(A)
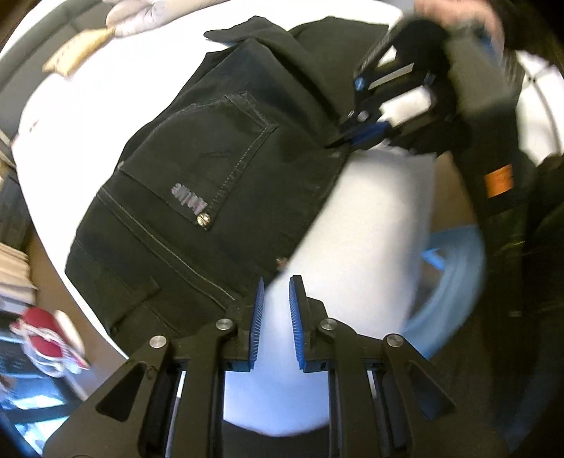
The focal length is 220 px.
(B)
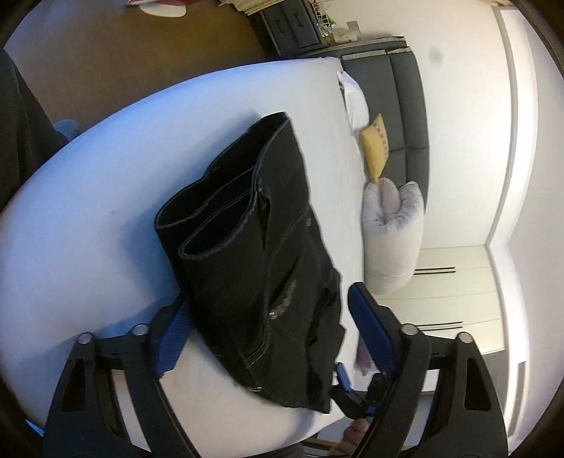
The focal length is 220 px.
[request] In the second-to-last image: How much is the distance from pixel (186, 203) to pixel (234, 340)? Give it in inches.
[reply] 4.2 inches.
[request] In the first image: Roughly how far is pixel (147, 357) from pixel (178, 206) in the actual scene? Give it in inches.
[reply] 4.4 inches.
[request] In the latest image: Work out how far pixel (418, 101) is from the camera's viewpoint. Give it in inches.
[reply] 51.6 inches.
